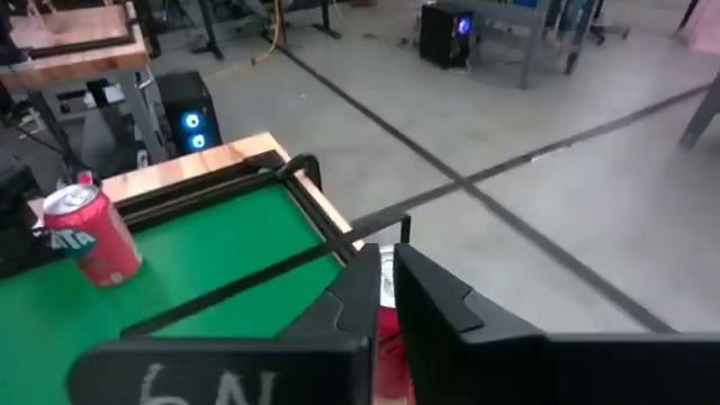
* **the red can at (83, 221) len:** 12.7 cm
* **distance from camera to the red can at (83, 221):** 39.5 cm
